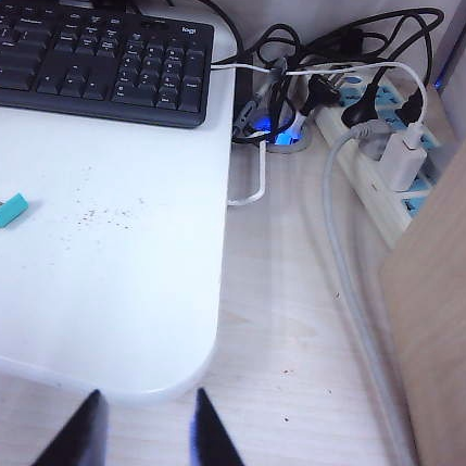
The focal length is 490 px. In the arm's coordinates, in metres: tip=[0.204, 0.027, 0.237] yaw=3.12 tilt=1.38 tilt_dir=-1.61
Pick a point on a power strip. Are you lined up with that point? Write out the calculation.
Power strip: pixel (392, 210)
Going straight down, the gripper lands: below the image
Error right in the image ~ 0.190 m
Error up in the image ~ 0.273 m
Image right, in the arm's axes = (cos(yaw), sin(yaw)) = (cos(3.12), sin(3.12)) = (-1.000, 0.022)
Image up, in the arm's axes = (-sin(yaw), cos(yaw)) = (-0.022, -1.000)
Move = error right * image right + error up * image up = 0.190 * (-1.000, 0.022) + 0.273 * (-0.022, -1.000) = (-0.196, -0.269) m
Goal = tip + move = (0.204, 0.027) + (-0.196, -0.269) = (0.008, -0.242) m
Distance to move = sqrt((-0.196)**2 + (-0.269)**2) = 0.333 m
Lined up (within 0.02 m)? 0.333 >= 0.02, so no
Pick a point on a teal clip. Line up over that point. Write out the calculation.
Teal clip: pixel (15, 205)
Going straight down, the gripper lands: below the image
Error right in the image ~ -0.107 m
Error up in the image ~ 0.202 m
Image right, in the arm's axes = (cos(yaw), sin(yaw)) = (cos(3.12), sin(3.12)) = (-1.000, 0.022)
Image up, in the arm's axes = (-sin(yaw), cos(yaw)) = (-0.022, -1.000)
Move = error right * image right + error up * image up = -0.107 * (-1.000, 0.022) + 0.202 * (-0.022, -1.000) = (0.103, -0.204) m
Goal = tip + move = (0.204, 0.027) + (0.103, -0.204) = (0.307, -0.177) m
Distance to move = sqrt(0.103**2 + (-0.204)**2) = 0.229 m
Lined up already (within 0.02 m)? 0.229 >= 0.02, so no
